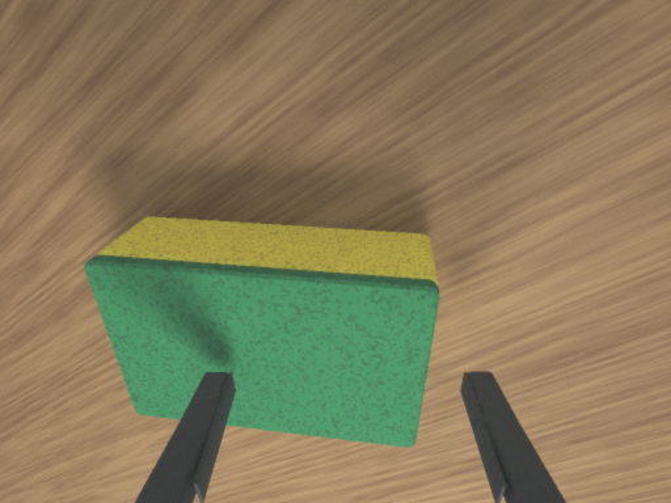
Distance from camera to the point at (87,253) minus distance to the point at (439,198): what is it?
~0.033 metres
Which is the far one, the point at (387,26) or the point at (623,244)?
the point at (623,244)
dist the sponge at (274,322) to the point at (387,26)?
~0.098 metres
For my depth test, please say which of the sponge at (274,322) and the point at (1,501) is the farther object.
the point at (1,501)
Distance of the point at (295,231) from camera < 0.06 metres? Answer yes or no.
no
What is the distance between the camera and the point at (555,244)?
~0.144 metres
